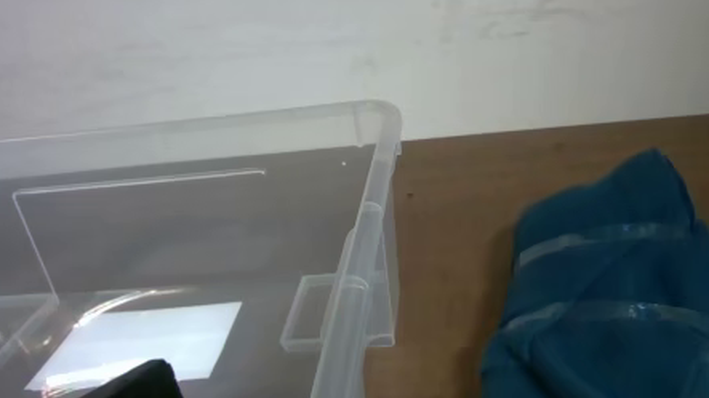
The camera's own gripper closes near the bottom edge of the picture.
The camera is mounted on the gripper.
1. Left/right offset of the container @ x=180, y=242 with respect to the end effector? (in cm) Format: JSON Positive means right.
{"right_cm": -18.7}
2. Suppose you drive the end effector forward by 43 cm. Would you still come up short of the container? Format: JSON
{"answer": false}
